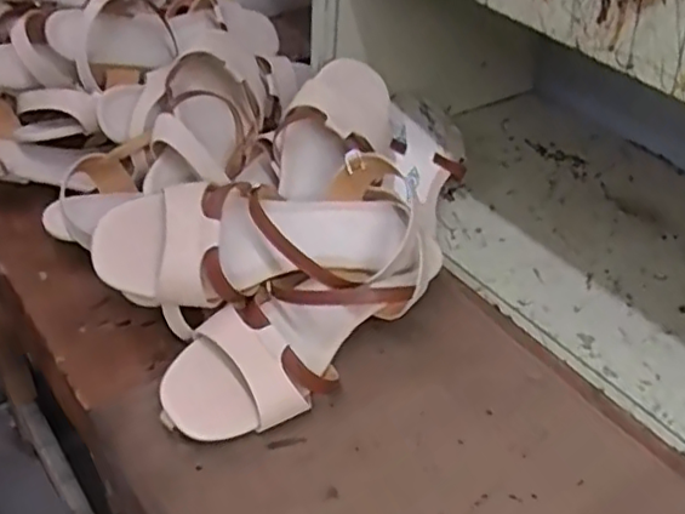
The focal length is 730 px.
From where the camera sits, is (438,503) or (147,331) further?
(147,331)

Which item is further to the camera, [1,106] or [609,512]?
[1,106]

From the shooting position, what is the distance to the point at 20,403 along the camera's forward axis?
1166 mm

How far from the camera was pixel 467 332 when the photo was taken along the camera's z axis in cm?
54.3

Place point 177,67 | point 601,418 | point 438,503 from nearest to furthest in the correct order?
1. point 438,503
2. point 601,418
3. point 177,67

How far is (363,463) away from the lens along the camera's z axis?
459 mm

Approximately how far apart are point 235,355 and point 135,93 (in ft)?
0.950

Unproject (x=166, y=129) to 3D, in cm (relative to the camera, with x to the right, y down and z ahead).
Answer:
(-13.6, -9.9, 56.3)

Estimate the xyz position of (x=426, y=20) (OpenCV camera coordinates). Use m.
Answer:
(0.079, -0.224, 0.688)

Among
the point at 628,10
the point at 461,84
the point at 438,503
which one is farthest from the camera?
the point at 461,84

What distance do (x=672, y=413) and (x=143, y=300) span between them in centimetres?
36.6

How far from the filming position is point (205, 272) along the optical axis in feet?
1.608

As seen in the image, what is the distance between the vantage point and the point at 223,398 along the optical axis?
46.5 centimetres

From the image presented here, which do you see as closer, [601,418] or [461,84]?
[601,418]

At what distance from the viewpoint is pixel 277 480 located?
1.455ft

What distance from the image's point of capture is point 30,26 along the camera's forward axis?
642 millimetres

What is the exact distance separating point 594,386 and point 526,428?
0.070 meters

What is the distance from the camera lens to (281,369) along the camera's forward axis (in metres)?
0.473

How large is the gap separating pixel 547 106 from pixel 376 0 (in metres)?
0.258

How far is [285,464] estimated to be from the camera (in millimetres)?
454

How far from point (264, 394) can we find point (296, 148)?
0.211m

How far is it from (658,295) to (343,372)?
27.2cm

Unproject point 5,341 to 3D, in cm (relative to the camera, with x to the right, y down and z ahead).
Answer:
(-53.0, 13.3, 114.4)
